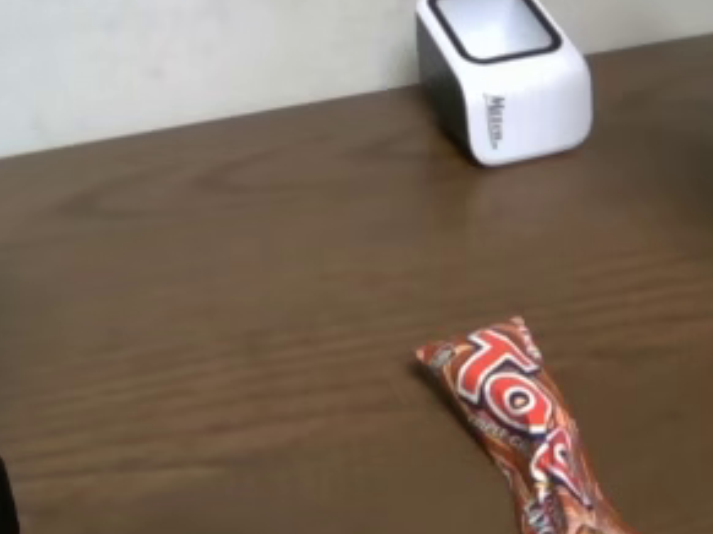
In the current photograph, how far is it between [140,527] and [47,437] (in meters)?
0.072

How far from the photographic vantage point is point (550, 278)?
410 millimetres

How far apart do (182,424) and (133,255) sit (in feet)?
0.479

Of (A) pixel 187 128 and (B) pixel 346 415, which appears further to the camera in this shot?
(A) pixel 187 128

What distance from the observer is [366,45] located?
0.608 meters

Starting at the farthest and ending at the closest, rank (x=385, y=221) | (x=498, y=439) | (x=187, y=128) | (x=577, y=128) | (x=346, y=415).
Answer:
1. (x=187, y=128)
2. (x=577, y=128)
3. (x=385, y=221)
4. (x=346, y=415)
5. (x=498, y=439)

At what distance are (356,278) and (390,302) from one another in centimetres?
3.0

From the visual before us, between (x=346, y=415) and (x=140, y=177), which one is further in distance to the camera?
(x=140, y=177)

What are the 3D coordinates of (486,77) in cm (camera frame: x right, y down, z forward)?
(8.1, -11.8, 48.4)

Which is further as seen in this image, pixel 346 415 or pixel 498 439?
pixel 346 415

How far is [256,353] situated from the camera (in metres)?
0.382

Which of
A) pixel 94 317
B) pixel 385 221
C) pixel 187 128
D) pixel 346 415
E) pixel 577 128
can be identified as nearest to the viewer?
pixel 346 415

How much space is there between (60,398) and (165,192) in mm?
187

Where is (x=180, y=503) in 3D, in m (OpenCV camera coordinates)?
(-0.067, 0.090, 0.314)

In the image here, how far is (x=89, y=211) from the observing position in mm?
508

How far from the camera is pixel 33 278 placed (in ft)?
1.483

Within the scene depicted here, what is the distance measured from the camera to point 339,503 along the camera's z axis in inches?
12.06

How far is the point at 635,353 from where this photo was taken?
1.170 ft

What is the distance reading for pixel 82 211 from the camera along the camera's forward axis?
508mm

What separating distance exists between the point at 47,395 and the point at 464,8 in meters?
0.353

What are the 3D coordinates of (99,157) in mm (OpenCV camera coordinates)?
(-182, -78, 570)

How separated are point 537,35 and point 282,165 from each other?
190mm

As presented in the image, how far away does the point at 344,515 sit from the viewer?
302 millimetres
